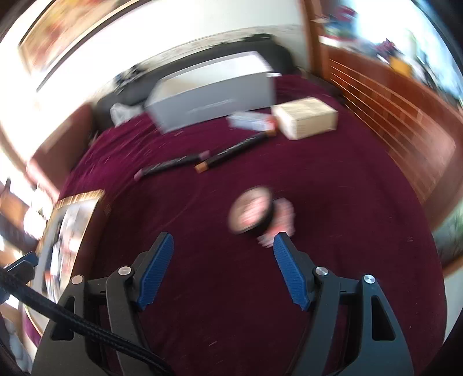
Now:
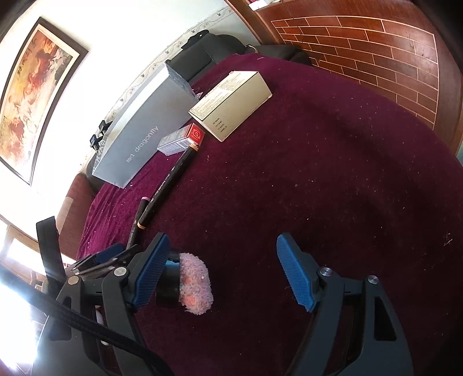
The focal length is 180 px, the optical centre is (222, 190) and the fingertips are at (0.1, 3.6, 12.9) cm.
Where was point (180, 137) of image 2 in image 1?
[261, 120]
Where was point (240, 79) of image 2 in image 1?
[323, 108]
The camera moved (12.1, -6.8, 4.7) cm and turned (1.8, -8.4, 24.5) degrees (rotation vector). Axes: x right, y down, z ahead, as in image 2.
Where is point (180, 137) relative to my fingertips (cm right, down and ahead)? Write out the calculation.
In image 1: (261, 120)
Lens distortion: small
With the camera's turn undone = (261, 120) rotated by (-1.8, 8.4, -24.5) degrees = (256, 109)
Disparity in x = 256 - 180 = 76 px
Pixels from centre = 256 - 222 = 34 px
Depth = (focal length · move right - pixels from centre · move ahead) / disparity = (180 · 12.1 - 34 · 4.7) / 76 = (2178 - 159.8) / 76 = 2018.2 / 76 = 26.6 cm
Right of the camera ≈ -6.6 cm
Down from the camera ≈ -8.3 cm
Offset = (right, down, depth) - fingertips = (-6.6, -8.3, 26.6) - (0.1, 3.6, 12.9) = (-6.7, -11.9, 13.7) cm
Between the fingers? no
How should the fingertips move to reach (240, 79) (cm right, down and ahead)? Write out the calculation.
In image 1: (323, 108)
Lens distortion: too large to triangulate
Estimated depth ≈ 20.3 cm
Right of the camera ≈ 2.4 cm
Down from the camera ≈ -14.6 cm
Offset = (right, down, depth) - fingertips = (2.4, -14.6, 20.3) - (0.1, 3.6, 12.9) = (2.3, -18.2, 7.4) cm
Between the fingers? no
